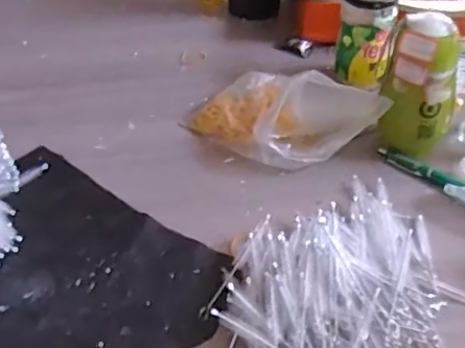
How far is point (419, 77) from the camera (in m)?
0.58
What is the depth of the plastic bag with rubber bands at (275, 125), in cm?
65.6
